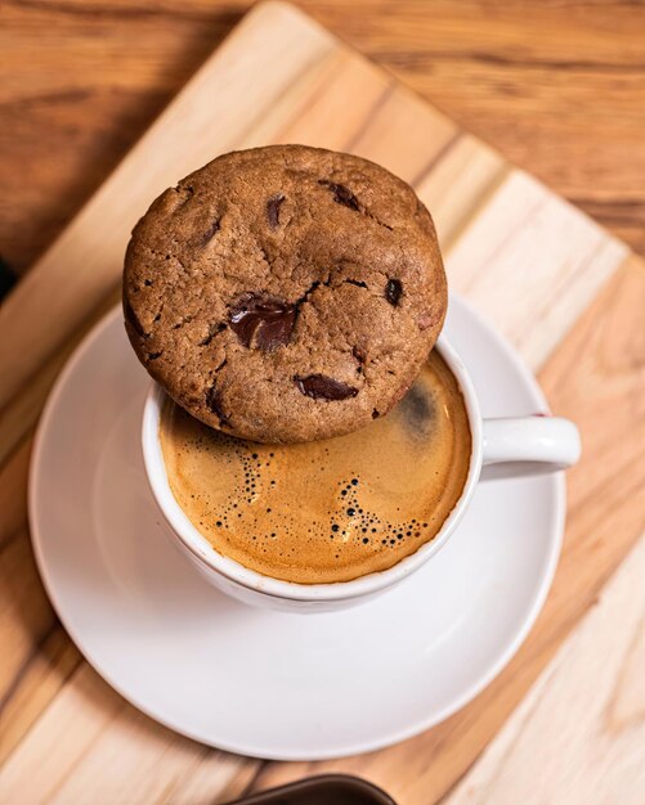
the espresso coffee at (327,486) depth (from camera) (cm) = 38.0
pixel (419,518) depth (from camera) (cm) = 38.0
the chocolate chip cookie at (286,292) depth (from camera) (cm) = 35.7
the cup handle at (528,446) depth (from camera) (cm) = 38.0
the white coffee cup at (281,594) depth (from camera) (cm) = 36.5
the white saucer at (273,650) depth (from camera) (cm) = 40.7
